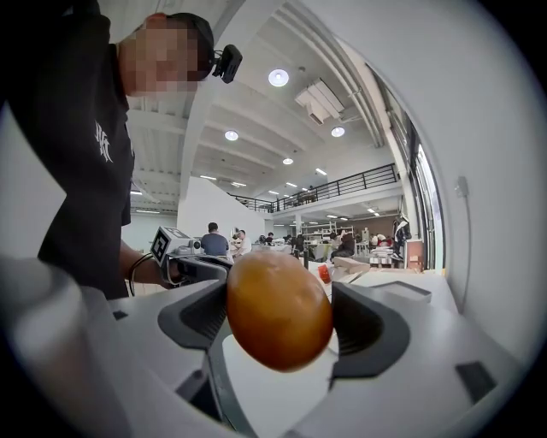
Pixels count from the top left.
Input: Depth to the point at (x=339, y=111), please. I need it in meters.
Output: Maybe 3.65 m.
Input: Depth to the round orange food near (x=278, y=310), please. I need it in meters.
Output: Maybe 0.06 m.
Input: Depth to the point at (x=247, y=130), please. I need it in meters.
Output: Maybe 4.77 m.
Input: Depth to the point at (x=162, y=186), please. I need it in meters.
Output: Maybe 3.26 m.
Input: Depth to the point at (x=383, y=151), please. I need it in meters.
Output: Maybe 4.07 m.
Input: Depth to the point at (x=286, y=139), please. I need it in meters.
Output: Maybe 5.36 m.
